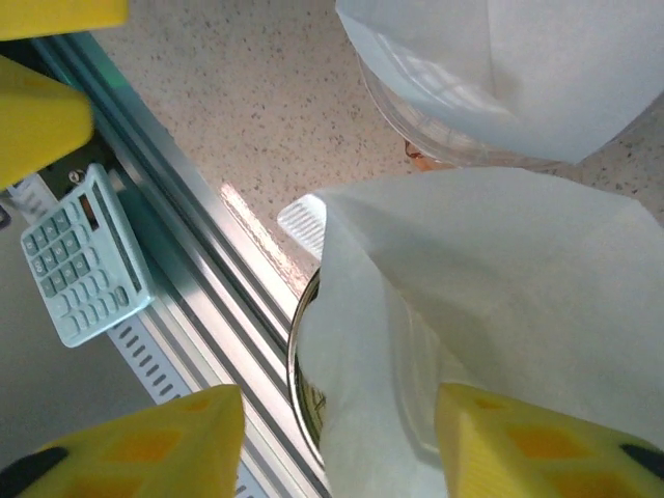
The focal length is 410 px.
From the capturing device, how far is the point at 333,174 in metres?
0.32

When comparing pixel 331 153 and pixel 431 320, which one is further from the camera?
pixel 331 153

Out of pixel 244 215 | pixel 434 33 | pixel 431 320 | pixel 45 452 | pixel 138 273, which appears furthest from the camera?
pixel 244 215

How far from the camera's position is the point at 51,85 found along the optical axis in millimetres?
114

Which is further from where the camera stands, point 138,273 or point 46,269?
point 46,269

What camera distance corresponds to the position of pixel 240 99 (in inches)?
12.99

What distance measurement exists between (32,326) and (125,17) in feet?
1.17

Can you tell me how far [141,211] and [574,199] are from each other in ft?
1.16

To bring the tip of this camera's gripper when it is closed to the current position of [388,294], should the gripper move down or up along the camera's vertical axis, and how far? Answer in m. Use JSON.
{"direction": "up", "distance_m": 0.023}

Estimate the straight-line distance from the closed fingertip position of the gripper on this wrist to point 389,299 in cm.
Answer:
3.5

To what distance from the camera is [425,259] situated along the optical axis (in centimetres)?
11.0

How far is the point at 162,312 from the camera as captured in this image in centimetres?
36.5

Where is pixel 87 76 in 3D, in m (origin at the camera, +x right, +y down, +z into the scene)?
(-0.226, -0.162, 0.369)

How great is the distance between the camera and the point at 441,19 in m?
0.16

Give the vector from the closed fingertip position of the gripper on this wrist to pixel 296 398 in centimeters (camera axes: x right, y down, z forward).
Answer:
(-1.4, 1.4, 4.1)

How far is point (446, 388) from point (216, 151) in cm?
30.3

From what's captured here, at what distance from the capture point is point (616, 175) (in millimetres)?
266

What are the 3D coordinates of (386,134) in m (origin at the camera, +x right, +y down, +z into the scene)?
(0.039, -0.089, 0.302)

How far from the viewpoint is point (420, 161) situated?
297mm

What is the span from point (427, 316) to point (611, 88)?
89 millimetres

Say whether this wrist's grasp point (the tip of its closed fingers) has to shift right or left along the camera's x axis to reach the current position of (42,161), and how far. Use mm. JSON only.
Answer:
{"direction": "left", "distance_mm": 86}

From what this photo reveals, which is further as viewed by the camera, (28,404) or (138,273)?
(28,404)

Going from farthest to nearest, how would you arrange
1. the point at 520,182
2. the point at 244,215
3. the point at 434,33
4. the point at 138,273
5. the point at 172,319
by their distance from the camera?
the point at 172,319 → the point at 244,215 → the point at 138,273 → the point at 434,33 → the point at 520,182

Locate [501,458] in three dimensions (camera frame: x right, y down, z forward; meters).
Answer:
(0.025, 0.031, 0.060)

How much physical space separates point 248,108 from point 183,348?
0.21 m

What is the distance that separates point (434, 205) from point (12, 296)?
1.565 feet

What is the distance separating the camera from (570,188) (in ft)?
0.31
